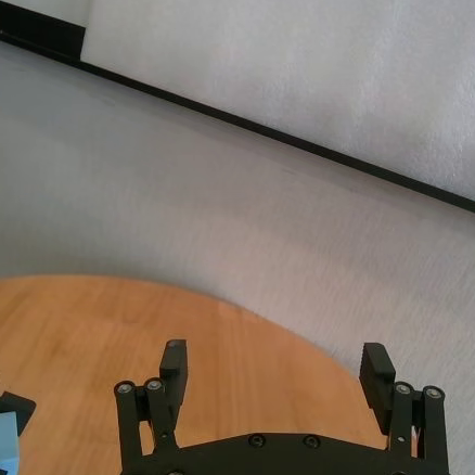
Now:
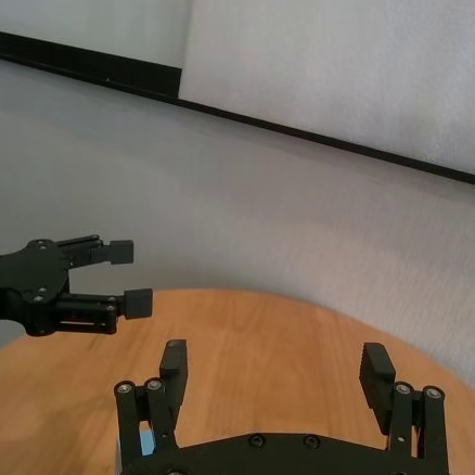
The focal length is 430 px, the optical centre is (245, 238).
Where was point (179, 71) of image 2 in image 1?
[83, 29]
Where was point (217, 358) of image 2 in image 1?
[98, 353]
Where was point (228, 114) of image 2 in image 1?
[135, 83]
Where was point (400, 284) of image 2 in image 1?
[306, 280]
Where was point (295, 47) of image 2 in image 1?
[212, 16]
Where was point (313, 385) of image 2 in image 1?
[206, 385]
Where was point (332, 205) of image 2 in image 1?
[242, 193]
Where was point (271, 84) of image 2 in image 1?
[184, 54]
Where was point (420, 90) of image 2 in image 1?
[337, 76]
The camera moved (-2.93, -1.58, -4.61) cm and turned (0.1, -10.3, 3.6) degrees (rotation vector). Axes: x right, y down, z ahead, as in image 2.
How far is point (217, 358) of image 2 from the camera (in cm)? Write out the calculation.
In image 1: (98, 353)
Lens distortion: small
Corrected for the turn = (98, 353) rotated by (-0.1, 10.3, -3.6) degrees = (187, 355)
Shift in x = 187 - 217 = -30 px
Pixels from centre = 187 - 245 = -58 px
Depth = (focal length · move right - pixels from centre · move ahead) / shift = (430 · (-2.93) - (-58) · (-4.61)) / (-30) = (-1259.9 - 267.38) / (-30) = -1527.28 / (-30) = 50.9 cm
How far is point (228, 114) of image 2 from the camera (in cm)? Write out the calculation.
In image 1: (135, 83)
Lens distortion: small
Corrected for the turn = (135, 83) rotated by (-0.1, 10.3, -3.6) degrees = (205, 93)
Shift in x = 205 - 228 = -23 px
Pixels from centre = 205 - 245 = -40 px
Depth = (focal length · move right - pixels from centre · move ahead) / shift = (430 · (-2.93) - (-40) · (-4.61)) / (-23) = (-1259.9 - 184.4) / (-23) = -1444.3 / (-23) = 62.8 cm
